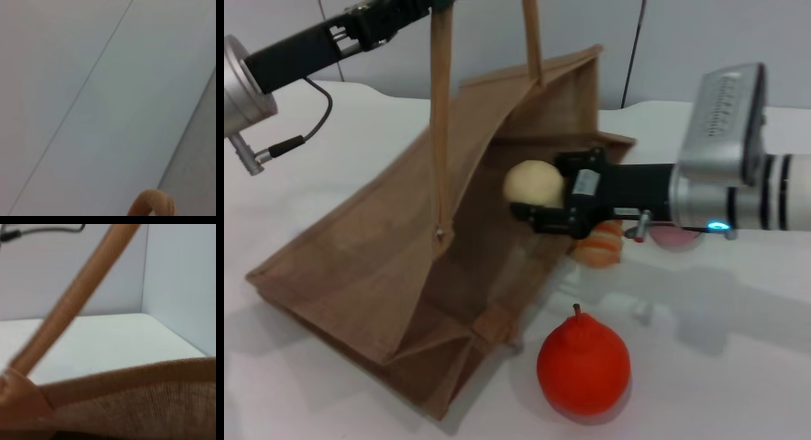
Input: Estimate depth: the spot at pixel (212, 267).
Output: 58.9 cm
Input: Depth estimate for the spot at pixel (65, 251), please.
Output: 76.5 cm
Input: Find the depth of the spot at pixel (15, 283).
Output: 75.5 cm
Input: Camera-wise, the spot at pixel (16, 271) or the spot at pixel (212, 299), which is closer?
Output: The spot at pixel (212, 299)
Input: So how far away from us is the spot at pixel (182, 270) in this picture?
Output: 68.0 cm
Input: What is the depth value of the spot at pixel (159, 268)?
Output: 76.7 cm
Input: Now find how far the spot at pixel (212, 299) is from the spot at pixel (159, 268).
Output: 20.5 cm
